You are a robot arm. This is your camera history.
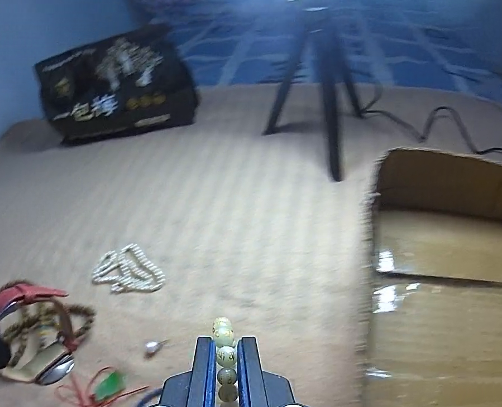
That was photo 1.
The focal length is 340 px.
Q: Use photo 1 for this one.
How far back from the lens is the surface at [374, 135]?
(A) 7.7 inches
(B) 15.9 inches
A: (B)
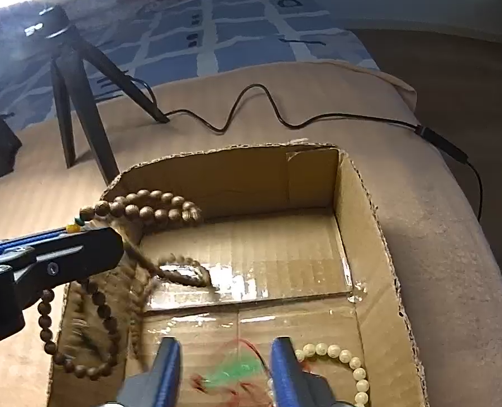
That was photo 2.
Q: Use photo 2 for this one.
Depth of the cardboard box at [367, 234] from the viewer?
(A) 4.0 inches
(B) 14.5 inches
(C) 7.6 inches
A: (C)
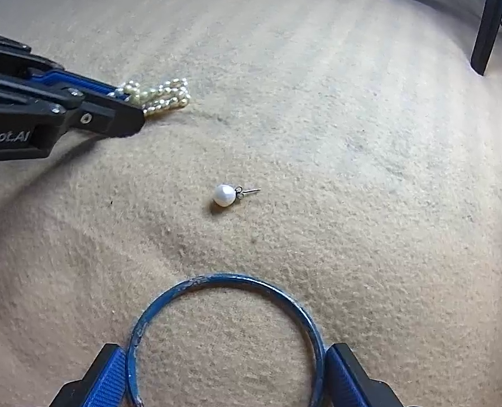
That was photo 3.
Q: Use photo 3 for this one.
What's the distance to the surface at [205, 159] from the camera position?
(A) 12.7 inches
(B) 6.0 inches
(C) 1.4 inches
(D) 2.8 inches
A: (B)
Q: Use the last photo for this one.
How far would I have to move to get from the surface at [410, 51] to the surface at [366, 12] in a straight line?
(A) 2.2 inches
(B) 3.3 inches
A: (A)
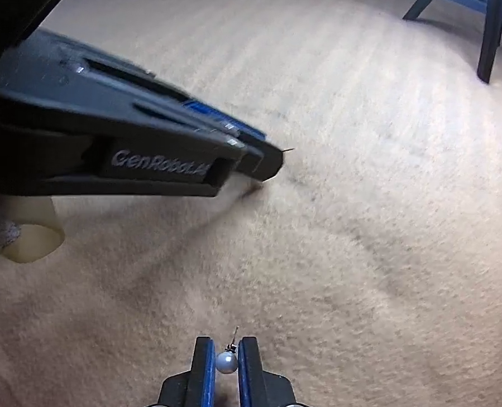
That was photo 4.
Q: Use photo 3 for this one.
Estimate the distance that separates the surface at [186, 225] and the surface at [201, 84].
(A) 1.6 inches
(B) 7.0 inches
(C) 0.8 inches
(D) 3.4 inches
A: (D)
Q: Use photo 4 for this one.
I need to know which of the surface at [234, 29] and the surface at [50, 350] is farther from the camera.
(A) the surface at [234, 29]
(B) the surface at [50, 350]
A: (A)
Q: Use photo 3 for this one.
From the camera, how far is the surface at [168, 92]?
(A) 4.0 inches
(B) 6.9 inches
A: (B)
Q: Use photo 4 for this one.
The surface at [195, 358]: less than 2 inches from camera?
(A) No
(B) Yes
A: (A)
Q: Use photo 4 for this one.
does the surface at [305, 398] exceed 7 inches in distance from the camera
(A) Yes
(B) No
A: (B)
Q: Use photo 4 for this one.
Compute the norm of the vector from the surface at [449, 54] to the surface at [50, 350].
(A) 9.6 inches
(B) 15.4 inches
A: (B)
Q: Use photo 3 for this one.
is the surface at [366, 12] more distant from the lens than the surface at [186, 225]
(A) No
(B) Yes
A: (B)
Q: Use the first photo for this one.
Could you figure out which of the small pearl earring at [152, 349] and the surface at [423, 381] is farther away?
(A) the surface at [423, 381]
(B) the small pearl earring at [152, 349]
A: (B)
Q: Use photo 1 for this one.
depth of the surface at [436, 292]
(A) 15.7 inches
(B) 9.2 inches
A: (B)
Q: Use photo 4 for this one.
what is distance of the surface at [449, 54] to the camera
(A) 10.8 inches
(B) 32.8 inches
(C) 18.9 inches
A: (A)
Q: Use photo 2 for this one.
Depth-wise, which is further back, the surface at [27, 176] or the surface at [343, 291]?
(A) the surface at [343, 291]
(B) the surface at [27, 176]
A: (B)
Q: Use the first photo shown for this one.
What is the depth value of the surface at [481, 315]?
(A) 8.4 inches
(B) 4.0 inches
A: (A)
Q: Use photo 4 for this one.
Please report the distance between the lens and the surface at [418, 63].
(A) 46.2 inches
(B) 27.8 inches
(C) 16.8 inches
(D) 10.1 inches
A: (D)
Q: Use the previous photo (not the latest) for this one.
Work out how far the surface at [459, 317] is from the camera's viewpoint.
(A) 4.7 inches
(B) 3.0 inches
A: (A)
